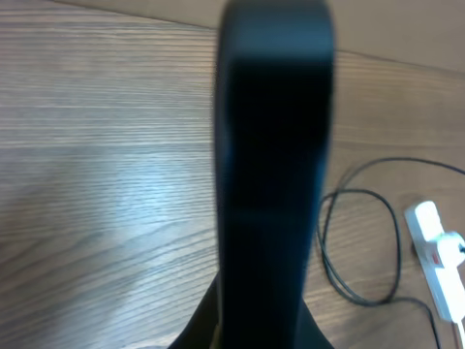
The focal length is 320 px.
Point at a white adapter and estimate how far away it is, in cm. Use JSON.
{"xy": [439, 245], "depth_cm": 50.1}
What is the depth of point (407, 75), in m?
0.617
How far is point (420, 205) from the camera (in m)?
0.535
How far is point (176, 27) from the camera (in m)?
0.406
